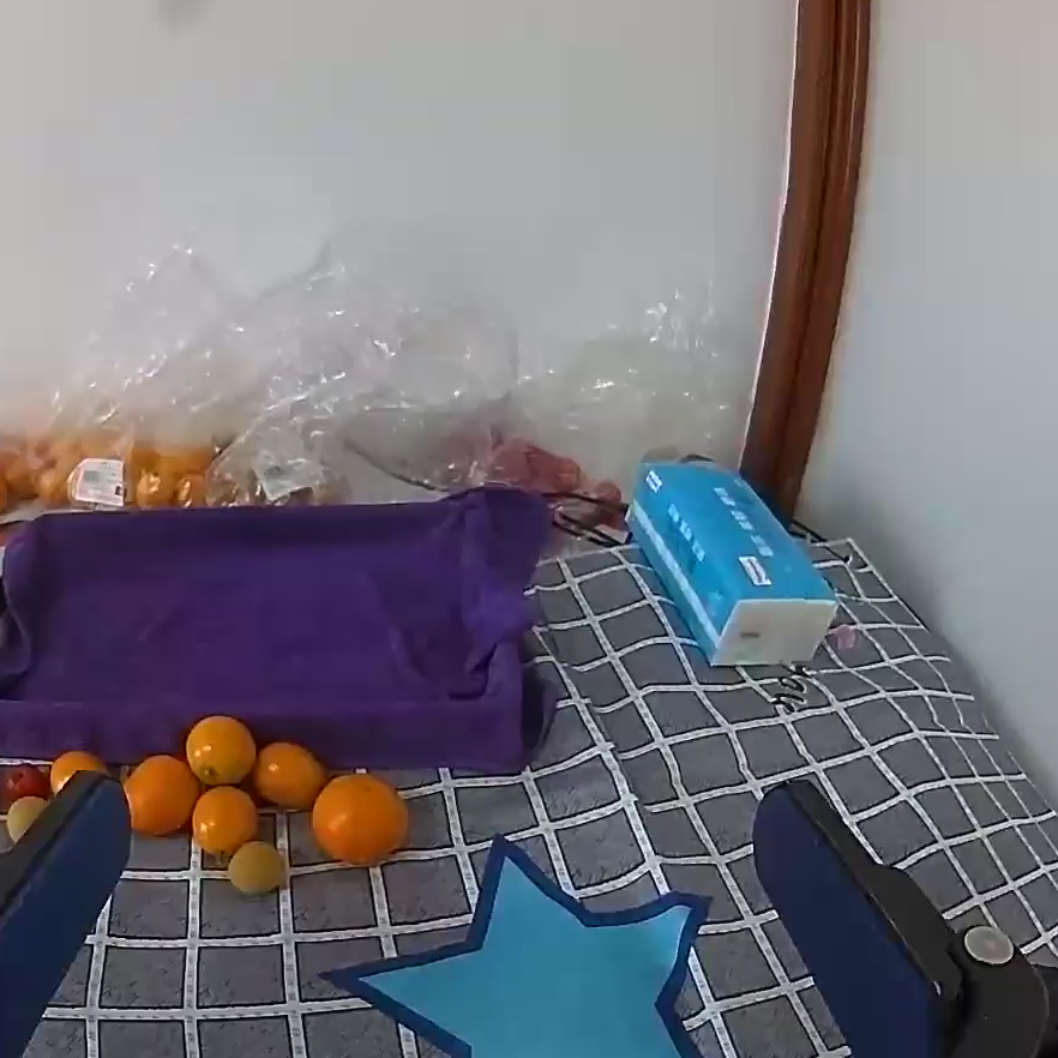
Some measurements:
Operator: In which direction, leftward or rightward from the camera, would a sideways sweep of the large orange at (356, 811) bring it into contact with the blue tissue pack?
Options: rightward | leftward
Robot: rightward
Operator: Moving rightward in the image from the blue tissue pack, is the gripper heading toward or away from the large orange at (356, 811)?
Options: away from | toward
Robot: away from
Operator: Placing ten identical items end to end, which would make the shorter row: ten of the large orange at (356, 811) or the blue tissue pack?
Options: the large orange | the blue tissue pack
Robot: the large orange
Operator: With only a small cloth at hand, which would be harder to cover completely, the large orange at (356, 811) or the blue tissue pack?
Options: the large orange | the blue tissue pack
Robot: the blue tissue pack
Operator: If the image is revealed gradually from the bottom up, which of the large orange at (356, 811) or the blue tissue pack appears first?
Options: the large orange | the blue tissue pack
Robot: the large orange
